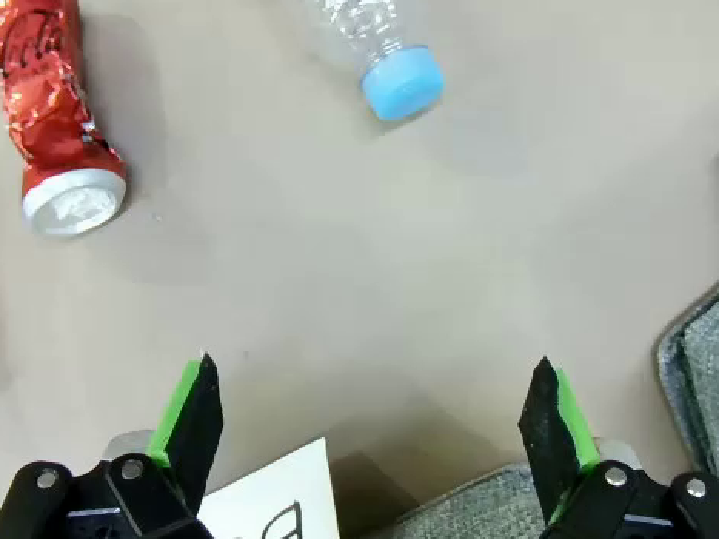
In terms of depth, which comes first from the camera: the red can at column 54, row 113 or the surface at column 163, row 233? Looks like the red can at column 54, row 113.
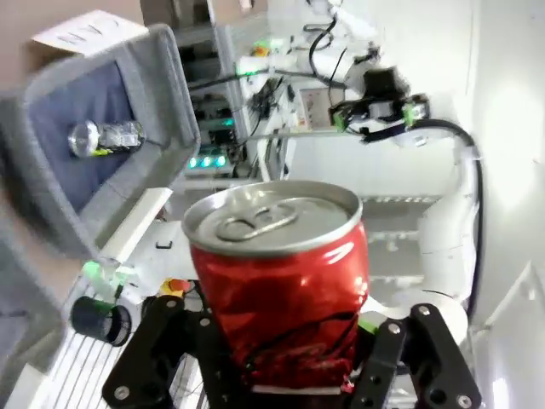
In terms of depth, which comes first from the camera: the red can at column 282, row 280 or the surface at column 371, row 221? Looks like the red can at column 282, row 280.
